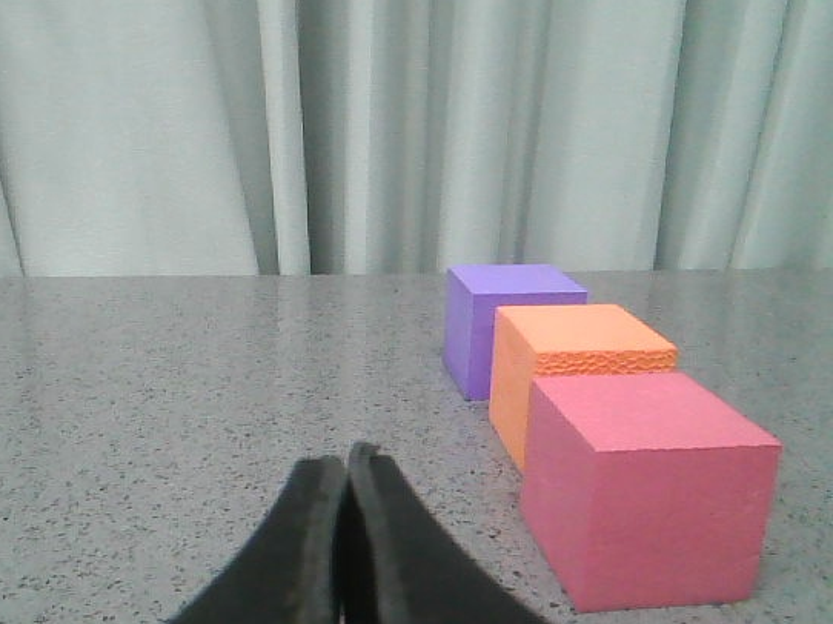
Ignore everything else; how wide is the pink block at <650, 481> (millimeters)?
around 87 mm
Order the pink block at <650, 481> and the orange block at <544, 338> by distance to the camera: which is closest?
the pink block
